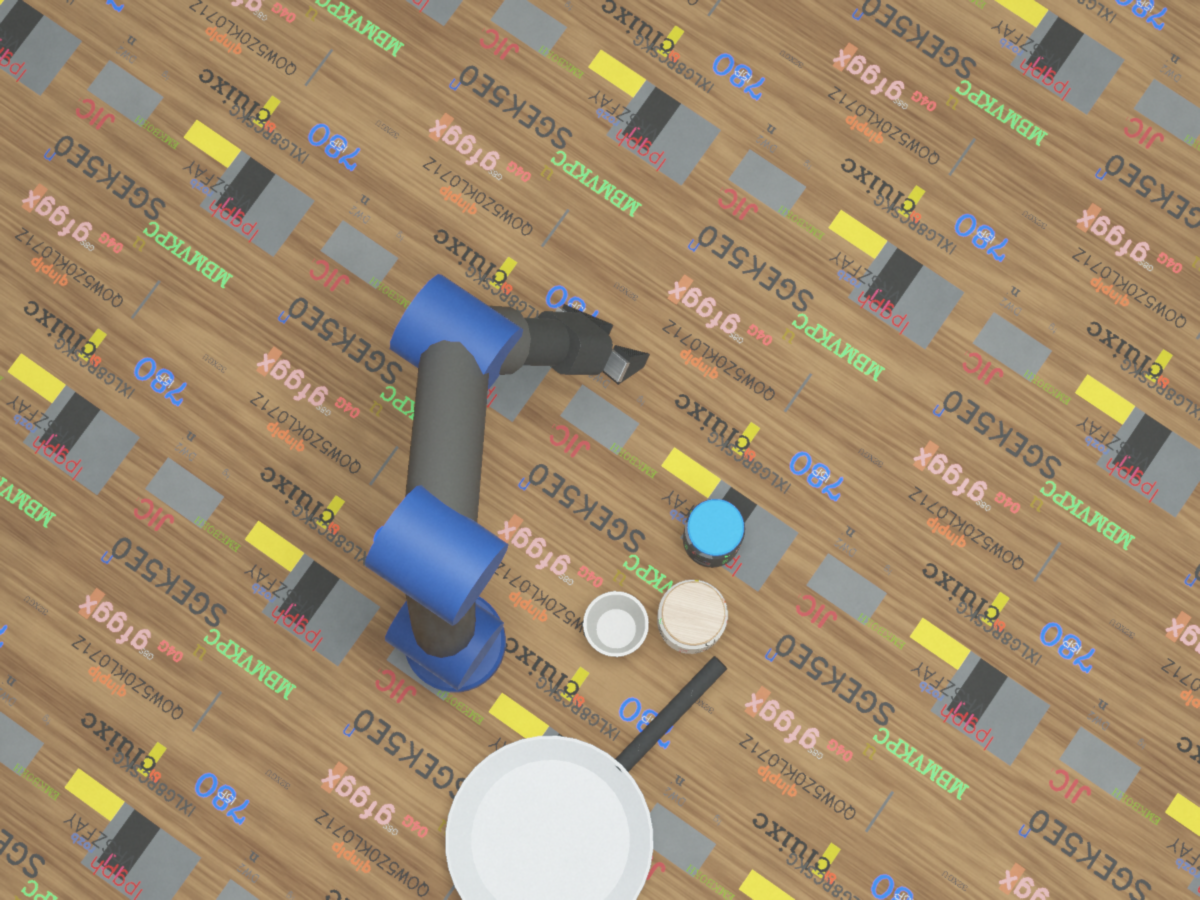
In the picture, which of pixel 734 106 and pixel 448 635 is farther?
pixel 734 106

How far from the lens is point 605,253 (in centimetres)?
269.9

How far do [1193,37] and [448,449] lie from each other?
121.4cm

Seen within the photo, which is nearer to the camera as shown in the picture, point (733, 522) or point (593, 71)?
point (733, 522)

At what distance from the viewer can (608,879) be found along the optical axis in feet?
8.456

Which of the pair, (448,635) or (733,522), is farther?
(733,522)

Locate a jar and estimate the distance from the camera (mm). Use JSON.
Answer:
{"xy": [692, 616], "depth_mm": 2519}

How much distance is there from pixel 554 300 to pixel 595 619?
15.58 inches

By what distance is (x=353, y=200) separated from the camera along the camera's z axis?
8.901ft

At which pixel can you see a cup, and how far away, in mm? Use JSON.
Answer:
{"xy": [615, 624], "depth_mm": 2624}

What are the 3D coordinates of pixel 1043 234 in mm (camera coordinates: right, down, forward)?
(543, -264, 2697)

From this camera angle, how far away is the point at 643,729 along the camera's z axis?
8.413 feet

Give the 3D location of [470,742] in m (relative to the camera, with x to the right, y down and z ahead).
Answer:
(-0.153, 0.346, 2.608)

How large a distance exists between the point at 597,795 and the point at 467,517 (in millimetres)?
660

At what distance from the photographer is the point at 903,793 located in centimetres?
259.3

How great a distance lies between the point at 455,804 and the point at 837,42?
3.425 feet

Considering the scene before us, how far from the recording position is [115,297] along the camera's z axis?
269.7cm

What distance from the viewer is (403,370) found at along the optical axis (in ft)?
8.789

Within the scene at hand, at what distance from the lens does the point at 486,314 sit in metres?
2.167
